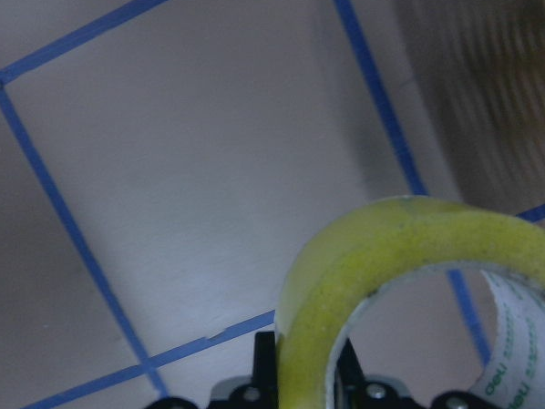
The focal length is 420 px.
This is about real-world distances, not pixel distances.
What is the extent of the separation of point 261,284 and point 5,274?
194 mm

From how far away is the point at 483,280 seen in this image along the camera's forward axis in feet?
0.991

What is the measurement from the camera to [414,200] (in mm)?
151

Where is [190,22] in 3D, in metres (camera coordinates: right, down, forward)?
(-0.054, -0.119, 0.276)

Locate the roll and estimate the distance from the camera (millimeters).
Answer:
(386,250), 121 millimeters

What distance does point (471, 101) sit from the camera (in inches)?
10.87

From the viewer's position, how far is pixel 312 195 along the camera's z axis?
29.5 centimetres

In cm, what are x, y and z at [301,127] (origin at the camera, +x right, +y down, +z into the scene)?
(1.9, -5.2, 28.6)

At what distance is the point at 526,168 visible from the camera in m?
0.284

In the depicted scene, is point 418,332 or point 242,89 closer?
point 242,89

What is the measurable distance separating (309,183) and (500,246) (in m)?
0.178

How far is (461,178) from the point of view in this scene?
287mm

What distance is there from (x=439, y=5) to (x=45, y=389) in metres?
0.405

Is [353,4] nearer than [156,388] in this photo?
Yes

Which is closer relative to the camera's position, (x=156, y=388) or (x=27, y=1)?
(x=27, y=1)

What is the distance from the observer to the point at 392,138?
28.4cm

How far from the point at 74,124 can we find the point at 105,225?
7.4 cm

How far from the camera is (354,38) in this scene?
0.272 metres
